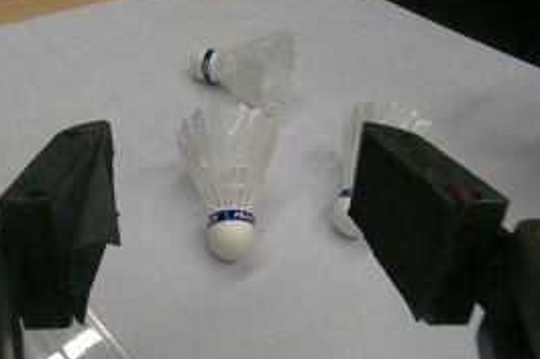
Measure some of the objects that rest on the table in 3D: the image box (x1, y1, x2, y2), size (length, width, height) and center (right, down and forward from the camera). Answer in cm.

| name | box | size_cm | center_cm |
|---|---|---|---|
| white shuttlecock | [177, 104, 277, 261] | [6.6, 5.3, 5.5] | [-2.5, 0.5, 23.9] |

